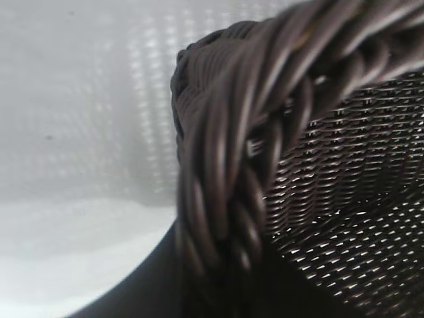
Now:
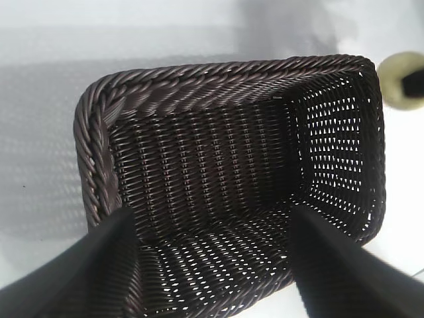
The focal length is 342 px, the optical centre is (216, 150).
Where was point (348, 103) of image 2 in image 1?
out of view
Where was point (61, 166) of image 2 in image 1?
[107, 107]
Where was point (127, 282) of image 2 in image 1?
on the gripper
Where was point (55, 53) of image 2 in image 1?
out of view
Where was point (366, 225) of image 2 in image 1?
out of view
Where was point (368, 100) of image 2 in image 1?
out of view
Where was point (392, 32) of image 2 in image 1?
out of view
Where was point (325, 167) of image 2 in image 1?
out of view
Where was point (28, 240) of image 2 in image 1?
[58, 213]
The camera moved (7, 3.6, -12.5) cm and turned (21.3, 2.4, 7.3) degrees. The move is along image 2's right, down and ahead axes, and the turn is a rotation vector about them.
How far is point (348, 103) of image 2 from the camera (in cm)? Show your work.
In image 1: out of view, so can't triangulate
Estimated depth ≈ 34.7 cm
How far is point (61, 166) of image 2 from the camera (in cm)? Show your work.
In image 1: (107, 107)
Lens distortion: small
Corrected for the turn = (107, 107) rotated by (-21.3, -2.4, -7.3) degrees = (91, 252)
Shift in y = 252 - 166 = 86 px
Pixels from centre = 252 - 150 = 102 px
Depth = (focal length * move down - pixels from centre * move ahead) / shift = (342 * 3.6 - 102 * (-12.5)) / 86 = (1231.2 - (-1275)) / 86 = 2506.2 / 86 = 29.1 cm
